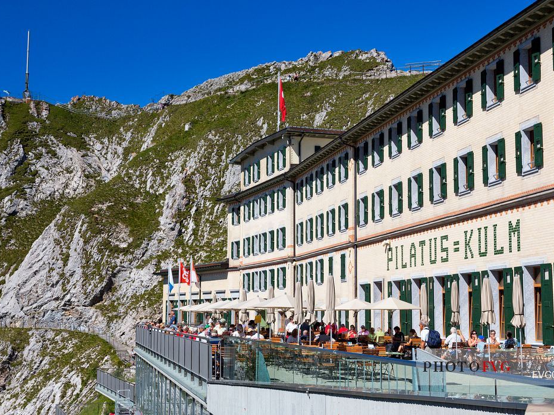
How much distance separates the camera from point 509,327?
2826 centimetres

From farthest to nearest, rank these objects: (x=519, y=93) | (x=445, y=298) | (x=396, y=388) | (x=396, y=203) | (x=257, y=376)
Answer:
(x=396, y=203), (x=445, y=298), (x=519, y=93), (x=257, y=376), (x=396, y=388)

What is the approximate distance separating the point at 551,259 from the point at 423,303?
7669 mm

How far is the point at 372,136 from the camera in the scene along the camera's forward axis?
1690 inches

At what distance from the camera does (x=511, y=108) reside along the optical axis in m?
28.6

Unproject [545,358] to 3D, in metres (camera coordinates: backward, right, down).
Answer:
(-14.26, 4.68, 2.63)

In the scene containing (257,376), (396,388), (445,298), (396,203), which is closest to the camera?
(396,388)

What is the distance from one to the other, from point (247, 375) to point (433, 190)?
55.8 ft

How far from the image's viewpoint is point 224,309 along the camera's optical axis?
45.2m

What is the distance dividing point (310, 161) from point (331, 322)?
2050 cm

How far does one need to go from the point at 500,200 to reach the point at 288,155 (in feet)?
103

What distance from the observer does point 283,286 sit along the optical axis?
5910cm

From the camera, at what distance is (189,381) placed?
87.1 ft

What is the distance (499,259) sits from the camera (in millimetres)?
29117

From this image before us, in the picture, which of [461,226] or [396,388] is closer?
[396,388]

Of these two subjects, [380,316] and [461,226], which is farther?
[380,316]

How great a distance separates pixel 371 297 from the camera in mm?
42077

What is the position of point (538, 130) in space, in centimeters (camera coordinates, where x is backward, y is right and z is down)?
(-2682, 859, -251)

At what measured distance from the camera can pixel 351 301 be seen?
1355 inches

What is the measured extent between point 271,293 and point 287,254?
30.4 ft

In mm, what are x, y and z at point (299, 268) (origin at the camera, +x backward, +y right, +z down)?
(-56474, 1582, 4231)

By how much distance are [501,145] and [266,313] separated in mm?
26444
